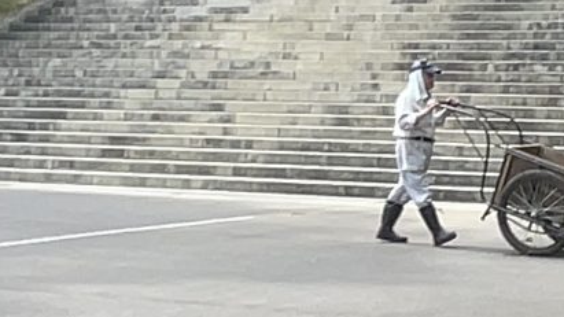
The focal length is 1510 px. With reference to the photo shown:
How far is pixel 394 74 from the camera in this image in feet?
69.1

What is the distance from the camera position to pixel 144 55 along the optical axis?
78.0ft

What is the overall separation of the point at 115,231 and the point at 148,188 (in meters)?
5.25

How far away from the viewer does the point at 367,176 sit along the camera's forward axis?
701 inches

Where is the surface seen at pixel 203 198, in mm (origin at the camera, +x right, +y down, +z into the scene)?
(-887, 455, 17417)

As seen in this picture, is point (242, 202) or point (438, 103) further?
point (242, 202)

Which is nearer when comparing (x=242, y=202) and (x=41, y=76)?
(x=242, y=202)

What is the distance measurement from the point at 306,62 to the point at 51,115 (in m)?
3.73

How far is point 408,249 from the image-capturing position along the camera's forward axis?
1241 centimetres

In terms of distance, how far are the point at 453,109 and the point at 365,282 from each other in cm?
250

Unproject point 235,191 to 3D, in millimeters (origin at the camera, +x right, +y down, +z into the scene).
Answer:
(-560, 399, 18453)

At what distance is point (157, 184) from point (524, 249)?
7896 millimetres

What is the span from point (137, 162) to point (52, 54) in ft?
18.0

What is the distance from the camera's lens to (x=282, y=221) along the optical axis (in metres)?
14.6

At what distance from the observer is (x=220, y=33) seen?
949 inches

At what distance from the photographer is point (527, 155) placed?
1208 centimetres

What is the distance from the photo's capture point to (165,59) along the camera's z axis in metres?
23.4

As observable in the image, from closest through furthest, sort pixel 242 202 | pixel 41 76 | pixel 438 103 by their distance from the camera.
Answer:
pixel 438 103 < pixel 242 202 < pixel 41 76

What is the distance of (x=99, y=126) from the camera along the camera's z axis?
21.2 metres

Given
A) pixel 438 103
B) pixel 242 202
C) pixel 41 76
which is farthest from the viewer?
pixel 41 76

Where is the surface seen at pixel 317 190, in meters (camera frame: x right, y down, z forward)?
(0.42, 0.37, 17.86)

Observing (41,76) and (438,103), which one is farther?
(41,76)

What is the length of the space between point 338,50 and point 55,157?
455 centimetres
